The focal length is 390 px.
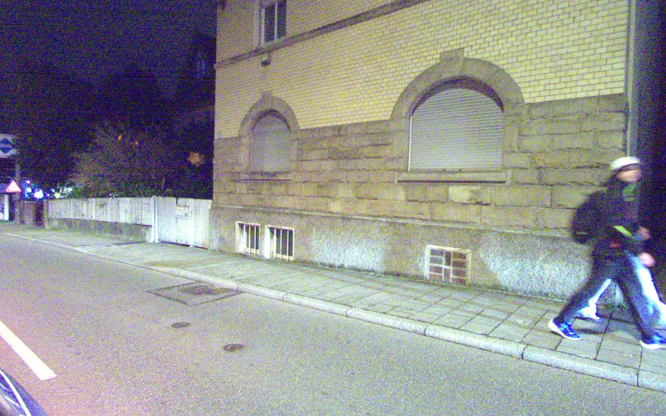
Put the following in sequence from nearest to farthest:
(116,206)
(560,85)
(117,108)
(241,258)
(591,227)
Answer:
1. (591,227)
2. (560,85)
3. (241,258)
4. (116,206)
5. (117,108)

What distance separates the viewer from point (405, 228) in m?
6.90

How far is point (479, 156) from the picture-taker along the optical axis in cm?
632

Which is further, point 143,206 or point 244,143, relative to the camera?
point 143,206

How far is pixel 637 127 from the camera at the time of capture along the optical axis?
206 inches

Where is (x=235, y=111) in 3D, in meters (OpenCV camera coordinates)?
(-2.56, -2.46, 10.21)

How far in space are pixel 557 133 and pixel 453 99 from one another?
178 cm

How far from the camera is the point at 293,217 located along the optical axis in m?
8.74

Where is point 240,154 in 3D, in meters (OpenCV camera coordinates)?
(-2.39, -1.34, 10.08)

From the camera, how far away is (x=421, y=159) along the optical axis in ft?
22.9

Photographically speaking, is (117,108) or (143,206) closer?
(143,206)

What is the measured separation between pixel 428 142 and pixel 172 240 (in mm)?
9121

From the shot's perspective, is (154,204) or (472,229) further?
(154,204)

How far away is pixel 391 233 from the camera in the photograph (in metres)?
7.10

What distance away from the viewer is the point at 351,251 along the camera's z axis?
772 centimetres

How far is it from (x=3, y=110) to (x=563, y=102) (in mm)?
32799

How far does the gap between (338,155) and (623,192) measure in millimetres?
5048

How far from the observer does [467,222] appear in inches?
247

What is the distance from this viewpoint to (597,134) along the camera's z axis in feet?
16.9

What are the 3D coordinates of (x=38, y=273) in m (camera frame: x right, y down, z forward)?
(-6.30, 1.36, 8.36)

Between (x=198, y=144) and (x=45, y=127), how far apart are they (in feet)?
41.9

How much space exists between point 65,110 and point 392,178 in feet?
97.1

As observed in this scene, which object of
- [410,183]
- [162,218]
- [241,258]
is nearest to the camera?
[410,183]
